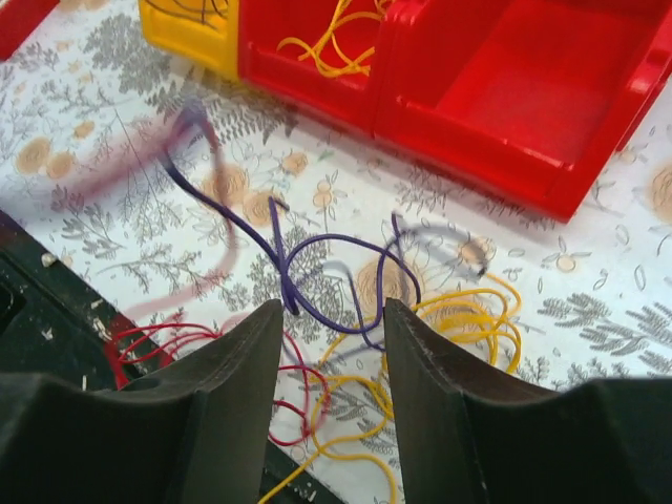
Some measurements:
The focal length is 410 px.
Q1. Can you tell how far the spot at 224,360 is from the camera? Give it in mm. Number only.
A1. 89

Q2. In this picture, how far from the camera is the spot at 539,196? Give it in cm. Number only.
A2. 20.8

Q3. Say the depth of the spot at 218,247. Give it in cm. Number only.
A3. 28.6

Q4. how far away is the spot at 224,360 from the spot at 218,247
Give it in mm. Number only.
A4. 207

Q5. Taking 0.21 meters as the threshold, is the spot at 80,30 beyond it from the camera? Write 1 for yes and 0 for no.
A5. 1

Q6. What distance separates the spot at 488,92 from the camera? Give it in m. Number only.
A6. 0.273

